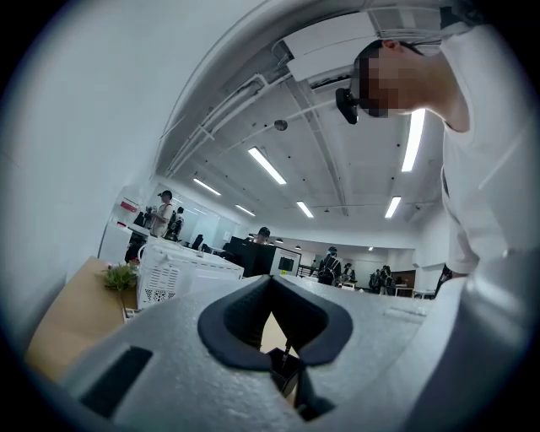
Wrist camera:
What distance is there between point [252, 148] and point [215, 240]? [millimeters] Straight line: 4767mm.
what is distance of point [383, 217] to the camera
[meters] It's about 4.219m away.
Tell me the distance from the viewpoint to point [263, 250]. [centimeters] Close to 153.2cm.
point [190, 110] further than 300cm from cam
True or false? False
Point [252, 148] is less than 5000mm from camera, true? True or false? True
